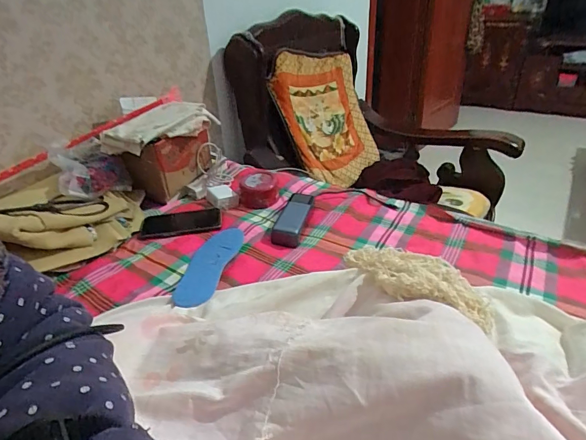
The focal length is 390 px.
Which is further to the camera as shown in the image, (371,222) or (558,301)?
(371,222)

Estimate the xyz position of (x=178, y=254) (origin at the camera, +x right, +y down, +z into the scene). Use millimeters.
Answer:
(-211, 64, 718)

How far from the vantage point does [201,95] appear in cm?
122.3

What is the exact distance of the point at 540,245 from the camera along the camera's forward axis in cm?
71.5

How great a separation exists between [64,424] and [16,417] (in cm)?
3.2

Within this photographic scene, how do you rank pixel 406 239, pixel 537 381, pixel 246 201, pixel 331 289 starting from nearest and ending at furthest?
1. pixel 537 381
2. pixel 331 289
3. pixel 406 239
4. pixel 246 201

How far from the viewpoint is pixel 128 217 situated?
0.815m

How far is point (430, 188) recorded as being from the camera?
1.418 m

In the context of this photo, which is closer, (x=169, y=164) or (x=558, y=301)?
(x=558, y=301)

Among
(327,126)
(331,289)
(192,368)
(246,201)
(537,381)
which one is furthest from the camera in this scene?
(327,126)

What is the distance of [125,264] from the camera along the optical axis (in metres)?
0.704

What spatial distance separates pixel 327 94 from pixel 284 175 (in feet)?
1.879

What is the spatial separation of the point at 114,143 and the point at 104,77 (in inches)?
7.65

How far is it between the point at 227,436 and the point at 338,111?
130.8cm

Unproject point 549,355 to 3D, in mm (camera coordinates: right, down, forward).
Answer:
(308, 163, 466)

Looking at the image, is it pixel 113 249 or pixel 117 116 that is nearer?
pixel 113 249

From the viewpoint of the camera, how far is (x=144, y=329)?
442 millimetres

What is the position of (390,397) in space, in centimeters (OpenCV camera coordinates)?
(7.8, 14.1, 31.0)

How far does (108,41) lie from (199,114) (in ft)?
0.890

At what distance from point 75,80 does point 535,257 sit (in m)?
1.022

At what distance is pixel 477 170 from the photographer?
1525mm

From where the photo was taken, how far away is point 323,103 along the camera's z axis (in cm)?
141.1

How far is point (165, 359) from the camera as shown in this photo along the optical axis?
0.395 meters
